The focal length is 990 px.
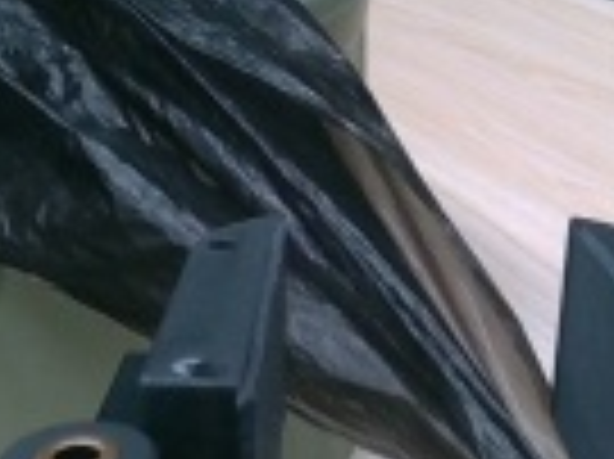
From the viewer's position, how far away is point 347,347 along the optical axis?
162 mm

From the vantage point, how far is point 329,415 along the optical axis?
0.17 meters

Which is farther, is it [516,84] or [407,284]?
[516,84]

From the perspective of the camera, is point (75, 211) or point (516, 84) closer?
point (75, 211)

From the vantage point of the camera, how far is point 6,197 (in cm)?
18.8

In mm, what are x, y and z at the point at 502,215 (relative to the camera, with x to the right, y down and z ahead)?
(95, -7, 478)

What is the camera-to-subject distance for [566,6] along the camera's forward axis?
65.6cm

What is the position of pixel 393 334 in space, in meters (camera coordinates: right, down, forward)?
(0.014, 0.017, 0.159)

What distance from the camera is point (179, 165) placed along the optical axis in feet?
0.59

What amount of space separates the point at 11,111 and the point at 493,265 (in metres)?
0.30

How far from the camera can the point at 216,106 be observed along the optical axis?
0.585 feet

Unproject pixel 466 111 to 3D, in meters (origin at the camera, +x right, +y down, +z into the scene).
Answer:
(0.090, -0.067, 0.560)

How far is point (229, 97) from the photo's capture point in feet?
0.58

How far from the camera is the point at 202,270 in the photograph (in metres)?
0.09

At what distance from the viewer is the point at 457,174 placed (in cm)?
51.1

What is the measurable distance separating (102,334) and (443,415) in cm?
13.6

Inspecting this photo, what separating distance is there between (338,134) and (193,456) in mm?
107

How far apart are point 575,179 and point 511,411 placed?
1.234 ft

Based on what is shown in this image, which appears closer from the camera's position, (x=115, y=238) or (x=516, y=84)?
(x=115, y=238)

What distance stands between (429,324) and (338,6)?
110 mm

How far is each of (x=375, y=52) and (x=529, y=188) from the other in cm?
18.3
